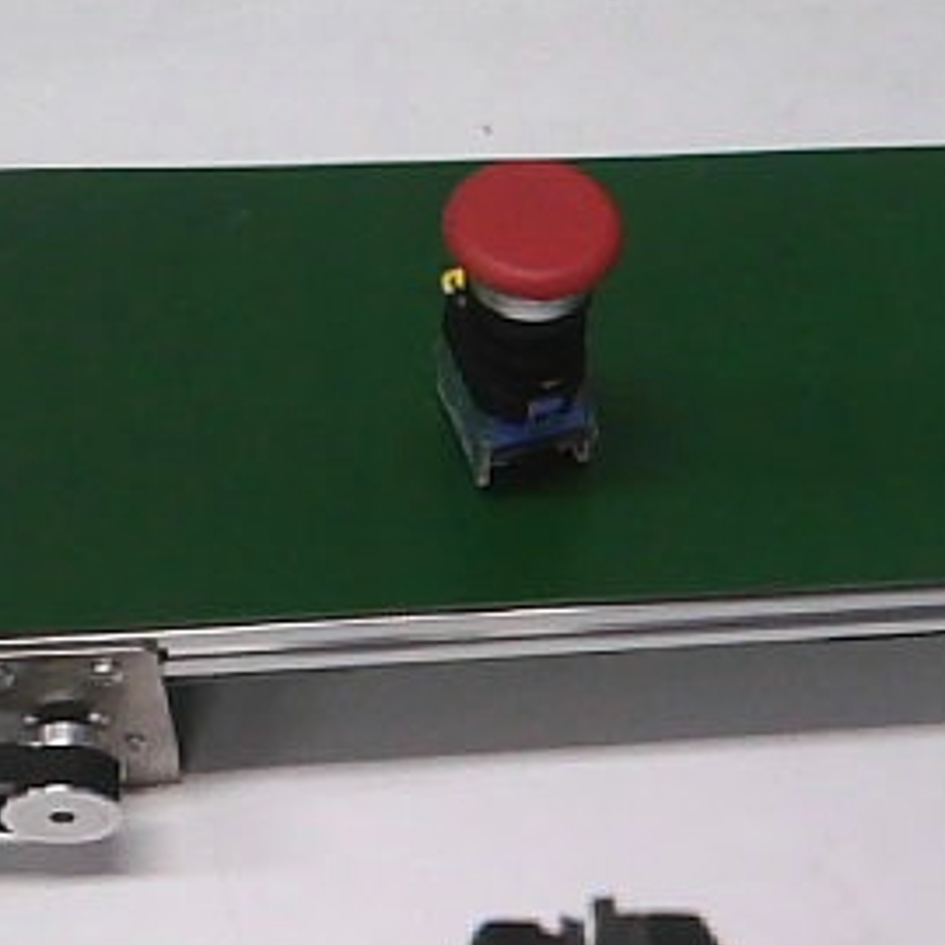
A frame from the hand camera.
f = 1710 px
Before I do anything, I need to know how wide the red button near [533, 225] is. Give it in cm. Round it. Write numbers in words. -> Four centimetres
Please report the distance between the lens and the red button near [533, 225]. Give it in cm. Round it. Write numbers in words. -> Thirty-six centimetres
